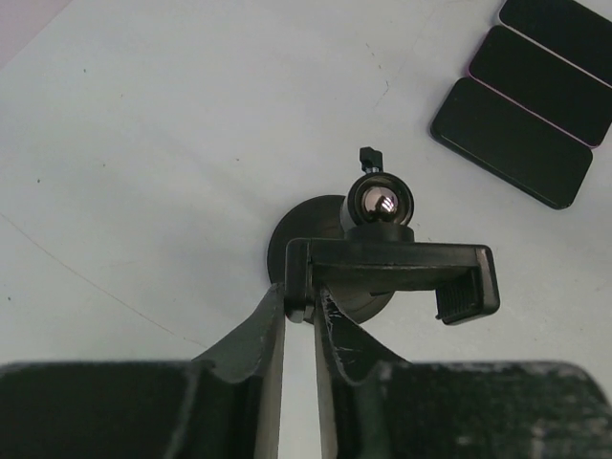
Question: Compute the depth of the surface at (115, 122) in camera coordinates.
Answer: around 342mm

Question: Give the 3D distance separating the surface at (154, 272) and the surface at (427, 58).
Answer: around 329mm

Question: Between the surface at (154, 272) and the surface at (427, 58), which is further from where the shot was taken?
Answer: the surface at (427, 58)

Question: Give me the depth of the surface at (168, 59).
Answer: around 357mm

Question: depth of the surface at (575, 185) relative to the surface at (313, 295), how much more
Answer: around 214mm

